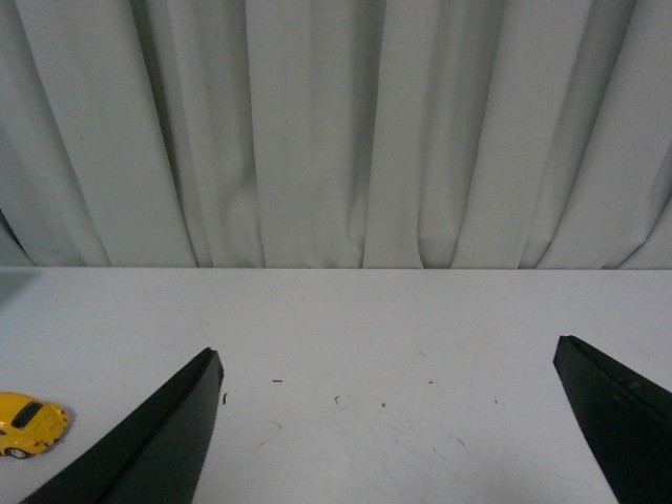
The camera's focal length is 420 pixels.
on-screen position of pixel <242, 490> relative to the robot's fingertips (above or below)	below
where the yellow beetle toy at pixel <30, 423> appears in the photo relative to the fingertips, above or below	below
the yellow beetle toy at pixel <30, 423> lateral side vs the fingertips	left
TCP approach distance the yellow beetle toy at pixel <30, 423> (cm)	15.1
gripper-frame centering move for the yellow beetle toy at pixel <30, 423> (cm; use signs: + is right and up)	(-26.2, -22.2)
